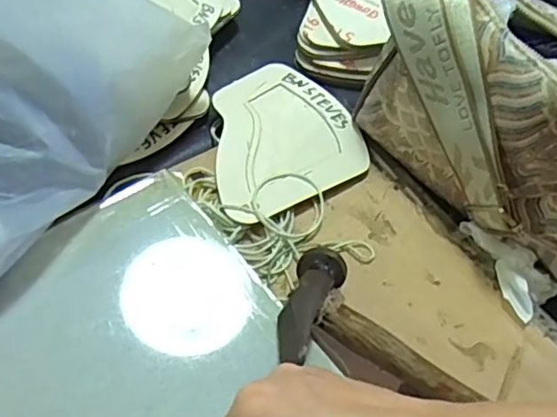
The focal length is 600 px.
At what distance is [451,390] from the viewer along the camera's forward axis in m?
0.329

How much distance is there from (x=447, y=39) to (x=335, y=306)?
0.561 feet

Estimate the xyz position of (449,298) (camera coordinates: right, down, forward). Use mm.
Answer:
(111, 59, 388)

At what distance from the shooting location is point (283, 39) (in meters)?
0.528

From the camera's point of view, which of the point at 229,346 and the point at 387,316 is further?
the point at 387,316

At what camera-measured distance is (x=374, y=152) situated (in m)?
0.448

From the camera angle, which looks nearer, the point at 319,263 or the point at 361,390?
the point at 361,390

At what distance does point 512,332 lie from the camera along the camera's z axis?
0.380 meters

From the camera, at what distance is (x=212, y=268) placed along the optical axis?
35.2 cm

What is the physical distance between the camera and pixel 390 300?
382 millimetres

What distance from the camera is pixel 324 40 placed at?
0.487 m

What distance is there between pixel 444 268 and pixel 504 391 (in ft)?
0.279

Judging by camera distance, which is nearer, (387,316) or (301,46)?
(387,316)

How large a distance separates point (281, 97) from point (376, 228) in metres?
0.130

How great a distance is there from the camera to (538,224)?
39.0 centimetres

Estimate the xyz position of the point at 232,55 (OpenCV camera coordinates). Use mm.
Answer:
(-39, -130, 506)

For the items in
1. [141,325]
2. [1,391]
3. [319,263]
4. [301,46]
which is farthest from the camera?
[301,46]

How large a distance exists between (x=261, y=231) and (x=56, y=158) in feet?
0.439

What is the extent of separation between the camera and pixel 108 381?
30.7 centimetres

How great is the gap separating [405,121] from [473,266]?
0.109m

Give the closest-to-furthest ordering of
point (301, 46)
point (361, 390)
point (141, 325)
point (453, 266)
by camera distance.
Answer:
point (361, 390)
point (141, 325)
point (453, 266)
point (301, 46)

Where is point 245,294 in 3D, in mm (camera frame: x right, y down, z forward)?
(-19, 50, 345)

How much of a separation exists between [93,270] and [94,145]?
0.233 feet
